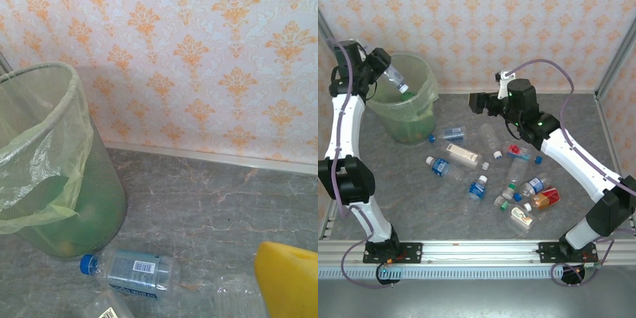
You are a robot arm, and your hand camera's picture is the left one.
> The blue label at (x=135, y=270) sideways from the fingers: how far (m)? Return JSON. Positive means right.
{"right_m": 0.016}
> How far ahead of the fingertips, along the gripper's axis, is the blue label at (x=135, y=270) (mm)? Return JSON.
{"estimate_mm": 199}
